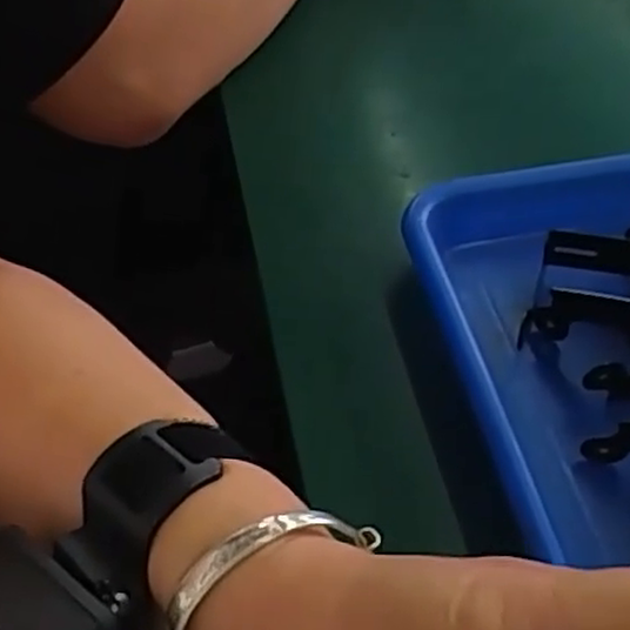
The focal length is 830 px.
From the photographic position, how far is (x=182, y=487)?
24.2 centimetres

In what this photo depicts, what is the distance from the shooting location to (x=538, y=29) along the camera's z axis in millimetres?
552

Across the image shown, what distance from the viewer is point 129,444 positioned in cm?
25.6

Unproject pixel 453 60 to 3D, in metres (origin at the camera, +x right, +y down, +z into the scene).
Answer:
(0.092, -0.168, 0.549)

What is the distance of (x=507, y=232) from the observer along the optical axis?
386mm

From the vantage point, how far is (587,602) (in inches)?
6.89

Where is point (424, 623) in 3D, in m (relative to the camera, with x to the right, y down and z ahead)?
(0.024, 0.067, 0.178)

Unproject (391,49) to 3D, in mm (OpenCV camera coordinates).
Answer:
(52, -178, 559)

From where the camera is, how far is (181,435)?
0.851ft

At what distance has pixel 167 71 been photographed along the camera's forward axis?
17.28 inches

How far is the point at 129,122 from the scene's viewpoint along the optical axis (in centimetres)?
45.1

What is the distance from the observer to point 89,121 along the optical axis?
1.482 ft
